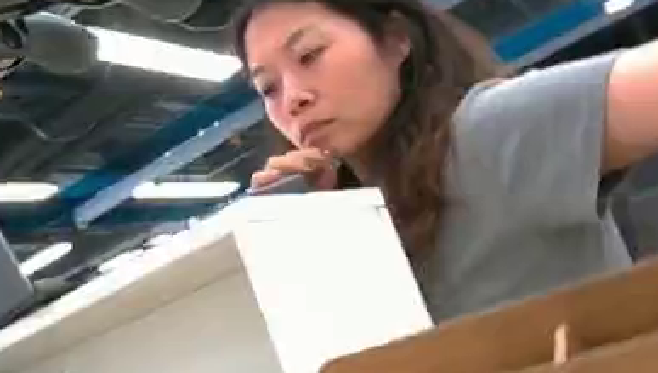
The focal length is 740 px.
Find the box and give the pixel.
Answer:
(652, 358)

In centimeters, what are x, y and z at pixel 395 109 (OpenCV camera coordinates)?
(5.9, -7.2, 74.0)

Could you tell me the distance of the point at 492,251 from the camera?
2.224 feet

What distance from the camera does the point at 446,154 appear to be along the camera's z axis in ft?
2.31

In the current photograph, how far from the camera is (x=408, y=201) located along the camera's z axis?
71.1cm

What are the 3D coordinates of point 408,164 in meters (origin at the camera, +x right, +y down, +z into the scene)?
(0.071, -0.019, 0.718)

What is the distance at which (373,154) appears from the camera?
2.437 ft

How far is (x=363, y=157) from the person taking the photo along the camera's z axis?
29.49 inches

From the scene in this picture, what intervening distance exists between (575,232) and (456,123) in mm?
140

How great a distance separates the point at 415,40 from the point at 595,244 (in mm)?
256

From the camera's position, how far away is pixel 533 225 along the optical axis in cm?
66.1

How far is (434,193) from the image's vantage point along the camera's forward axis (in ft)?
2.31

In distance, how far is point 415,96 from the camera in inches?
29.06
